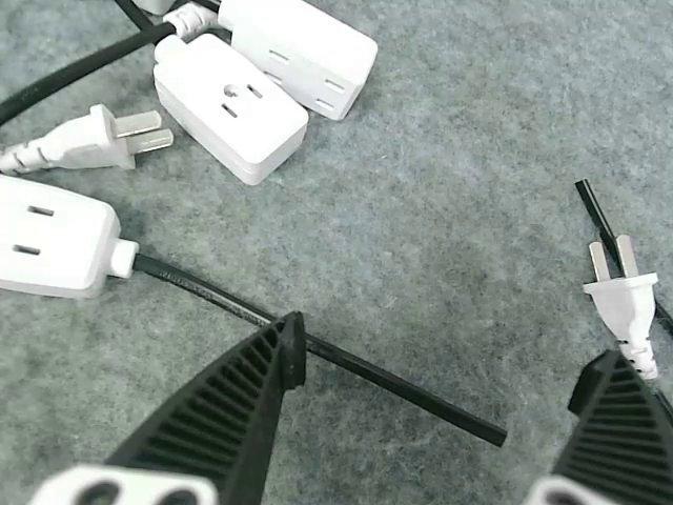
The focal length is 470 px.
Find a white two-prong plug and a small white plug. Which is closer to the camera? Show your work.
White two-prong plug: pixel (625, 300), depth ≈ 17.4 cm
Small white plug: pixel (95, 141), depth ≈ 14.8 cm
Compare the depths: 14.8 < 17.4
Answer: small white plug
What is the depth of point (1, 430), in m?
0.136
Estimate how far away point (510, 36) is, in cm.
23.1
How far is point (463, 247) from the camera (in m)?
0.187
